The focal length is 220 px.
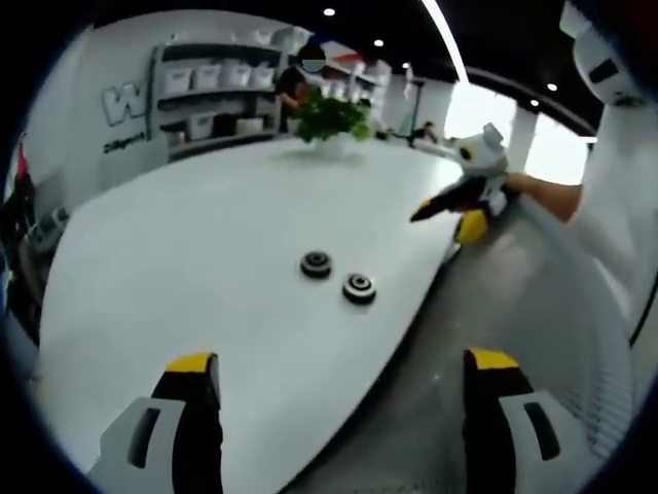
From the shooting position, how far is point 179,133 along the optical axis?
4.740ft

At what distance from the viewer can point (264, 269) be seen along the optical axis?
0.985 feet

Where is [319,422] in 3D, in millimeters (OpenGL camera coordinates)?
(-15, -148, -149)

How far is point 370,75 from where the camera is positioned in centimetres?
309.6

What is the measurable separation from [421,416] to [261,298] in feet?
0.741

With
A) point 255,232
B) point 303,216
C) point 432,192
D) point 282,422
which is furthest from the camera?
point 432,192

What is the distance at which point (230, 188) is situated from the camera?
531 millimetres

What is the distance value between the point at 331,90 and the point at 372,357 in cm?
368.8

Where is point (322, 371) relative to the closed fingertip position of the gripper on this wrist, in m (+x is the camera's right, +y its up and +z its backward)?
(-0.017, -0.057, -0.077)

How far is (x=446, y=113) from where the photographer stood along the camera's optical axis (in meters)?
3.798

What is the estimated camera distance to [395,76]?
12.524 ft

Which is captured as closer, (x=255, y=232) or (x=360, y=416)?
(x=360, y=416)

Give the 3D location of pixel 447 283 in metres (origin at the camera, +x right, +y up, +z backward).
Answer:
(0.179, -0.049, -0.318)

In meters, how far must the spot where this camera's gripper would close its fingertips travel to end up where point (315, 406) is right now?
0.094

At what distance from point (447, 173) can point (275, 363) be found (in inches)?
49.63

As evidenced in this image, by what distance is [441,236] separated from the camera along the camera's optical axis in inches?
17.32

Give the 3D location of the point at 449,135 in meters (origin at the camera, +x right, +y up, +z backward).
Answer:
(2.584, 2.689, -3.985)

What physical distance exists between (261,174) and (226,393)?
0.641 m

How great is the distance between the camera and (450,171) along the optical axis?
1152 millimetres

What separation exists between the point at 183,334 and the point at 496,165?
452 millimetres

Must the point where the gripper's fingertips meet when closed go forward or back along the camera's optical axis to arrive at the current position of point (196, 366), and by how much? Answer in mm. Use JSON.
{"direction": "back", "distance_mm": 40}

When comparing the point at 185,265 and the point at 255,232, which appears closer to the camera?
the point at 185,265

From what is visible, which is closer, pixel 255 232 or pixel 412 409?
pixel 412 409

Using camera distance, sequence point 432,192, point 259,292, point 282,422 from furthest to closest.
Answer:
point 432,192, point 259,292, point 282,422

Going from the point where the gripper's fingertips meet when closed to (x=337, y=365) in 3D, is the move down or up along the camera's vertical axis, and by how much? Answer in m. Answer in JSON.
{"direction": "down", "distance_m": 0.054}

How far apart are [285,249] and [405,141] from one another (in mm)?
2171

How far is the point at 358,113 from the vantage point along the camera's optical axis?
77.1 cm
